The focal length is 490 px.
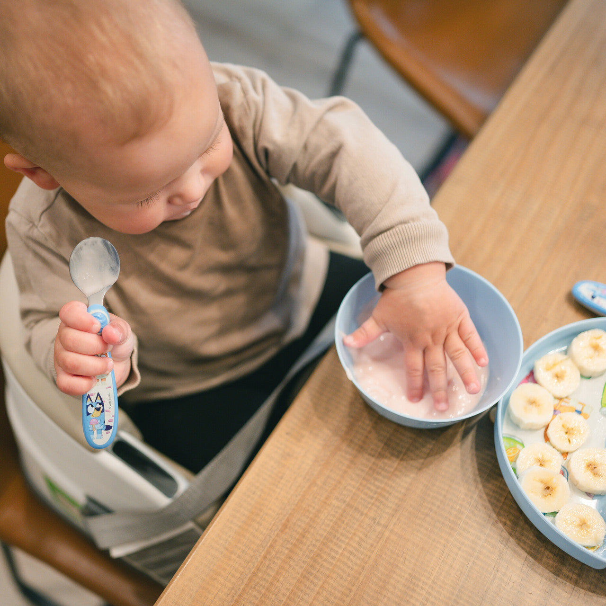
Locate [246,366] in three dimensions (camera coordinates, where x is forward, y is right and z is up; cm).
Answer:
(83, -10, -11)

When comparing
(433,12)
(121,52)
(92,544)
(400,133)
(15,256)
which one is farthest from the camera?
(400,133)

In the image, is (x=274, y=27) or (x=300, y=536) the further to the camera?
(x=274, y=27)

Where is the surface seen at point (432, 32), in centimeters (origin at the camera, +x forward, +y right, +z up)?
(132, 35, 72)

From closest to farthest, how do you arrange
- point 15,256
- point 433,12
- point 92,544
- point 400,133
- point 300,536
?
point 300,536
point 15,256
point 92,544
point 433,12
point 400,133

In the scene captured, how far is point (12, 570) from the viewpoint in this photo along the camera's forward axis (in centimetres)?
109

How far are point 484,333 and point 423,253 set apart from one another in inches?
4.7

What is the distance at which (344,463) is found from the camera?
19.7 inches

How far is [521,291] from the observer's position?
1.94ft

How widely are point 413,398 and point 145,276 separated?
383 millimetres

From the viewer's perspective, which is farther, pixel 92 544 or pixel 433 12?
pixel 433 12

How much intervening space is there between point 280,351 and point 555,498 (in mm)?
504

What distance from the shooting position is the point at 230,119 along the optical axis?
620 millimetres

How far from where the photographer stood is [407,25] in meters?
1.32

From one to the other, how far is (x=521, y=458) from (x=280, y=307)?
1.54 feet

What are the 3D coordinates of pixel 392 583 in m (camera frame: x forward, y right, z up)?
(0.45, 0.08, -0.26)

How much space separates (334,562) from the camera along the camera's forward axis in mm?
457

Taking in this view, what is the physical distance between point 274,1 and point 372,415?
218 cm

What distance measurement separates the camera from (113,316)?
1.68 ft

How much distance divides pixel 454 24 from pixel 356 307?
113cm

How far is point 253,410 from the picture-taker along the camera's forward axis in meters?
0.80

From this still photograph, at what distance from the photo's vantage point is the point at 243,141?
25.1 inches

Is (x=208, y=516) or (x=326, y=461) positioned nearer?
(x=326, y=461)
